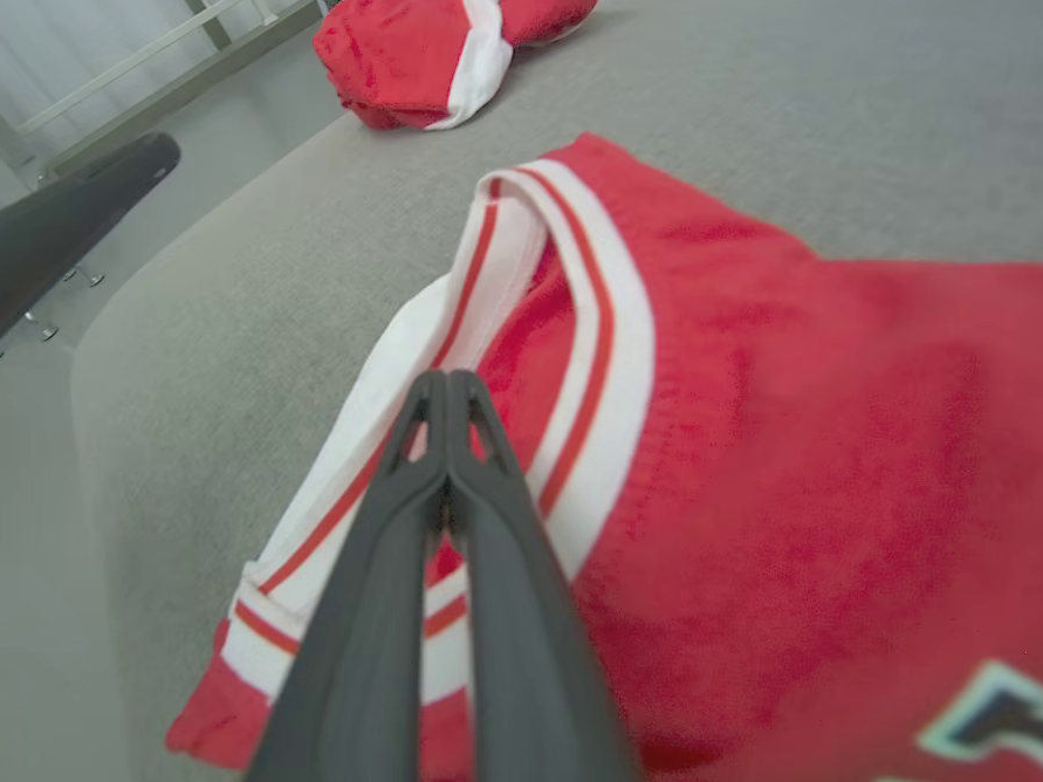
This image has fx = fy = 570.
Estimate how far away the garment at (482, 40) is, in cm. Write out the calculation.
True span ~ 16.4 cm
Edges: (324, 65), (574, 27)
Span in pixels = sqrt((574 - 324)**2 + (65 - 27)**2) = 253 px
Depth = focal length * true span / span in pixels = 570 * 16.4 / 253 = 36.9 cm
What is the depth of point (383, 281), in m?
0.243
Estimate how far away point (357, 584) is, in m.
0.067
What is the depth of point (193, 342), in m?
0.277
